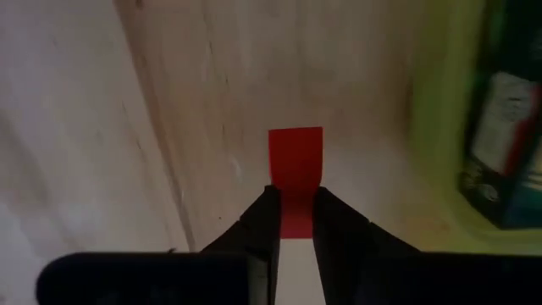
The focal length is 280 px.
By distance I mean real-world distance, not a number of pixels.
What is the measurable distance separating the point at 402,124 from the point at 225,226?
0.100 m

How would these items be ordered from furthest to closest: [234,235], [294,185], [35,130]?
[35,130]
[294,185]
[234,235]

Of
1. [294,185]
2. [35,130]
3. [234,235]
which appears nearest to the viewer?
[234,235]

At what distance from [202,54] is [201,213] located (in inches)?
3.10

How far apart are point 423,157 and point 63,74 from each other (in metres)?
0.159

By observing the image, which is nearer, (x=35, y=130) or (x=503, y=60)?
(x=503, y=60)

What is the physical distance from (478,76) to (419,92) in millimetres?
19

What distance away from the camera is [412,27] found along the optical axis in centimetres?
10.1

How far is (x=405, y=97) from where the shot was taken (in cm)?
11.2

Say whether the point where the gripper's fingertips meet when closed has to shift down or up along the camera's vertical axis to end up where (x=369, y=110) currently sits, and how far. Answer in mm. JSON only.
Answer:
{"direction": "up", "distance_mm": 38}

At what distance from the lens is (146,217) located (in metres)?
0.145

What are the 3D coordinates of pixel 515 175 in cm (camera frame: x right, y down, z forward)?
(7.5, 0.6, 8.4)

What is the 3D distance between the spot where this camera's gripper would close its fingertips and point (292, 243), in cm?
4.8

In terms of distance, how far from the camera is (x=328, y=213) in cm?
8.1

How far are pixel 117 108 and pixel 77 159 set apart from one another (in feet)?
0.123

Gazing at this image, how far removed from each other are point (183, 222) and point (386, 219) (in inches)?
4.15

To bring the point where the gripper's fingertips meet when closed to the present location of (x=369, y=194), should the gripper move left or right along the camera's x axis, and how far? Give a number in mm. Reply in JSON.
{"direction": "right", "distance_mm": 37}

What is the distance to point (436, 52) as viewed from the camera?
0.103 meters

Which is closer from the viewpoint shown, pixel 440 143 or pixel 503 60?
pixel 503 60

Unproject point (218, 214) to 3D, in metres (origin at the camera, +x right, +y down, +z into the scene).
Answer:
(-0.029, 0.031, 0.143)

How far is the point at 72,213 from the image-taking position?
0.147m

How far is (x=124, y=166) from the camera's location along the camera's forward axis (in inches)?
5.27

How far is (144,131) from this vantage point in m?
0.126

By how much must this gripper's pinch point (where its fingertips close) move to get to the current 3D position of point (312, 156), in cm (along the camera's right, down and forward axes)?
(0.4, -1.9, -1.0)

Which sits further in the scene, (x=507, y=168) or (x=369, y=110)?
(x=369, y=110)

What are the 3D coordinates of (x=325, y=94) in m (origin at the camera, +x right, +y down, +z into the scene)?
(0.022, -0.025, 0.114)

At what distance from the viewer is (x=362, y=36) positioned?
0.342ft
